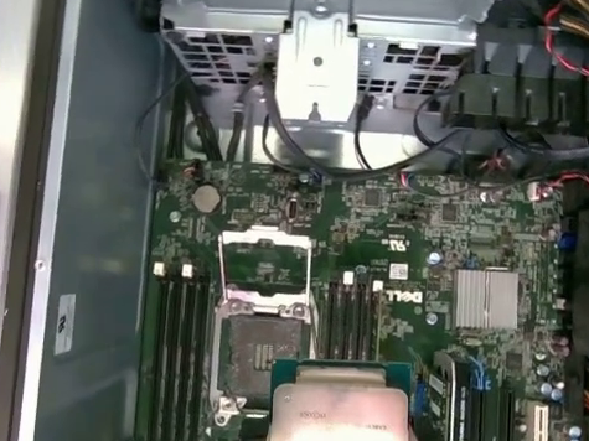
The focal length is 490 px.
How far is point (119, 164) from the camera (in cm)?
30.7
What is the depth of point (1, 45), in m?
0.408
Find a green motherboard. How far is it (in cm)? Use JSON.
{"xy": [433, 276], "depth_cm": 36.2}
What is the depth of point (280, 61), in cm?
29.3
